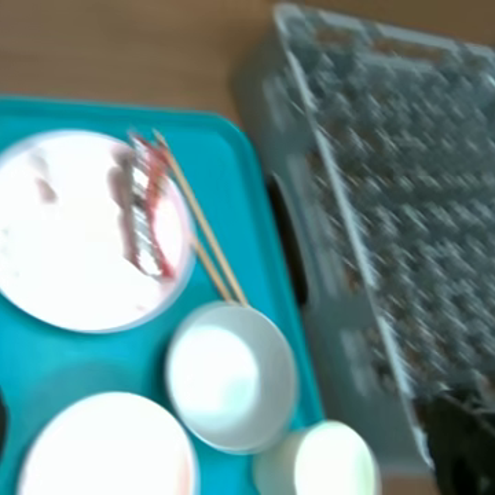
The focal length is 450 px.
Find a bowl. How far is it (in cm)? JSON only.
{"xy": [231, 366], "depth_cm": 41.7}
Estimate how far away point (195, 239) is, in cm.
45.0
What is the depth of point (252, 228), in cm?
49.1
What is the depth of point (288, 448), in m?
0.361
